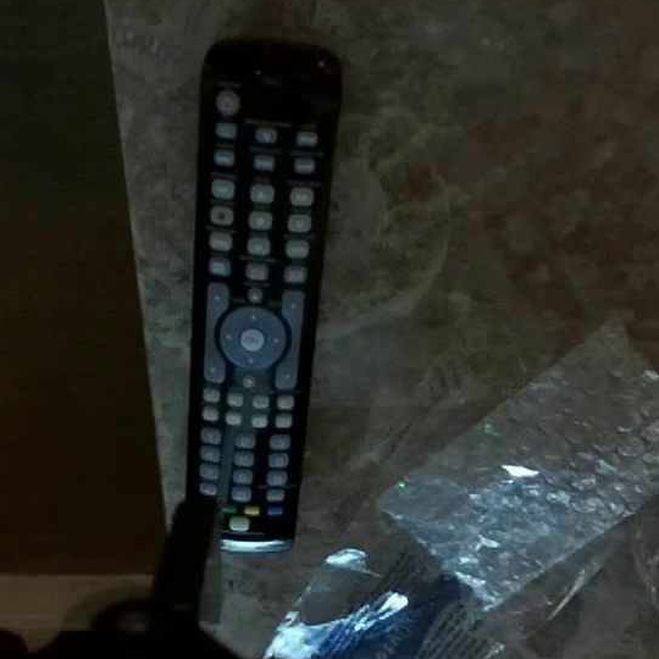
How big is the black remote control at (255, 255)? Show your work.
True span ≈ 20.4 cm
Edges: (229, 551), (275, 42)
Span in pixels = √((275 - 229)² + (551 - 42)²) = 511 px
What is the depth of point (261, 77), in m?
0.303
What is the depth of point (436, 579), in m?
0.414
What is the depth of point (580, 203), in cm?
34.3
